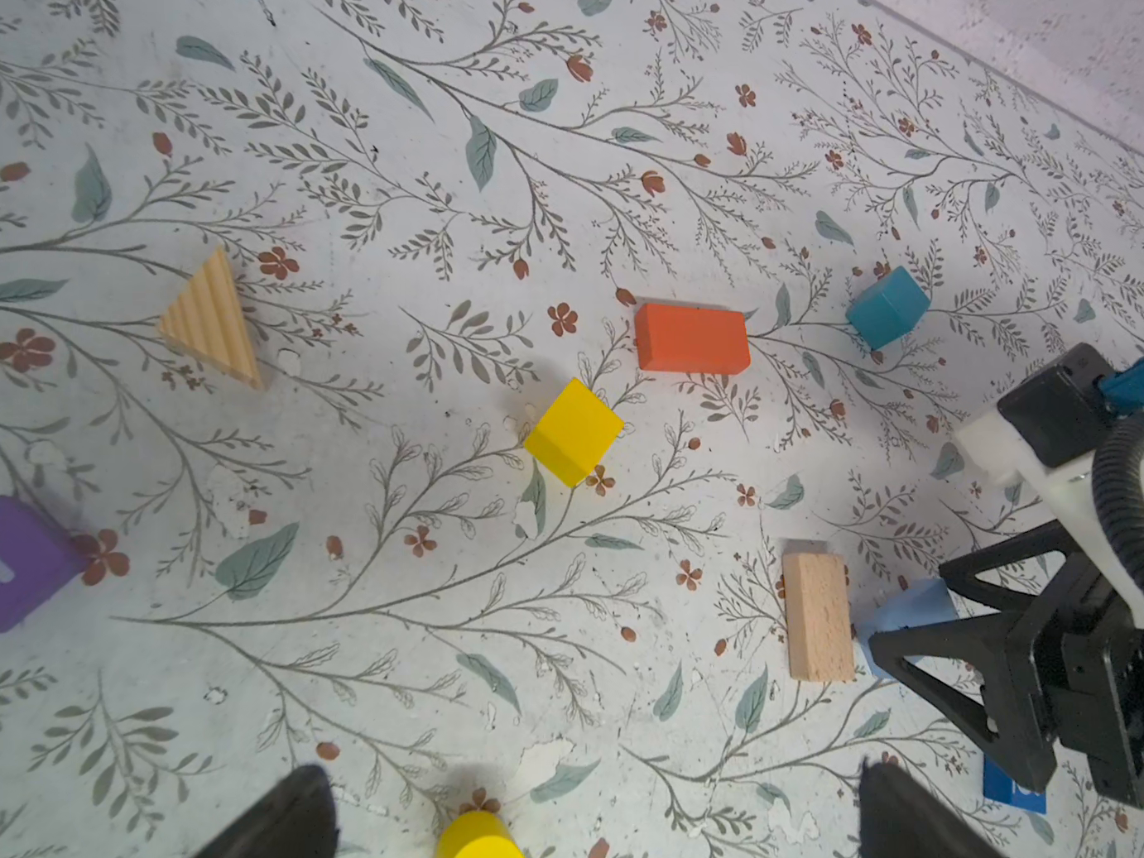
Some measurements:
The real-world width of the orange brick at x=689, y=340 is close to 33 millimeters.
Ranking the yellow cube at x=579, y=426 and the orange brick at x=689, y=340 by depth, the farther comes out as the orange brick.
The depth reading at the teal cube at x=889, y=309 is 335 millimeters.
